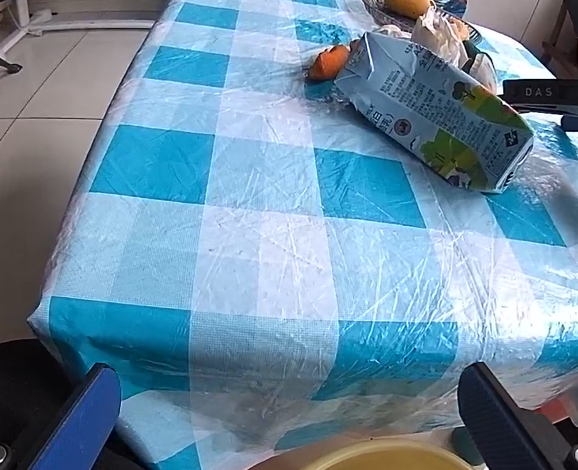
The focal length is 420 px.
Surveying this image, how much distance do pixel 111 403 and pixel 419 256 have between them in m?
0.146

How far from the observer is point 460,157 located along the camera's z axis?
0.229 meters

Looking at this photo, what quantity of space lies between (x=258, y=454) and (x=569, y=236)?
9.81 inches

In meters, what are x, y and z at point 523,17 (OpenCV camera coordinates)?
(0.851, -0.801, 1.204)

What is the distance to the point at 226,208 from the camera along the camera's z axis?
188 millimetres

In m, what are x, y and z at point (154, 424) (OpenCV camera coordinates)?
(-0.064, 0.089, 0.177)

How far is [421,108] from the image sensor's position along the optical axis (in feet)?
0.779

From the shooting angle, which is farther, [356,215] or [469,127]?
[469,127]

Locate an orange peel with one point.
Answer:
[331,61]

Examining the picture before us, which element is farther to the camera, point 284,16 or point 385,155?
point 284,16

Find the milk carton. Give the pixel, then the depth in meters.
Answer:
(433,110), 0.234 meters

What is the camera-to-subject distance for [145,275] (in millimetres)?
155

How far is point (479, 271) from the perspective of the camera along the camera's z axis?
0.192 m

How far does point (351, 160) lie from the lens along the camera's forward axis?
23.1cm

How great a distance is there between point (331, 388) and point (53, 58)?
52.53 inches

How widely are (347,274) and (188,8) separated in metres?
0.317

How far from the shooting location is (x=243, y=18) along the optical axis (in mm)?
356

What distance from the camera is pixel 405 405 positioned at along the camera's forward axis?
19.9 cm
